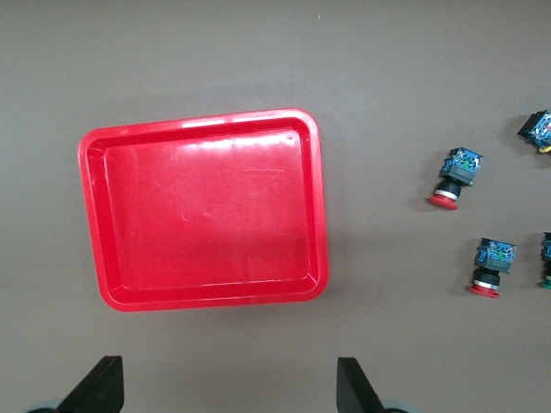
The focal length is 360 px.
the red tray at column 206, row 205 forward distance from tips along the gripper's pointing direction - 366 mm.
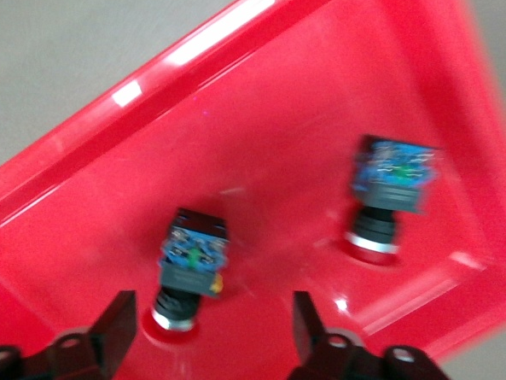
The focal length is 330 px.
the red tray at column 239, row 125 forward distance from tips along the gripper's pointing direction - 41 mm.
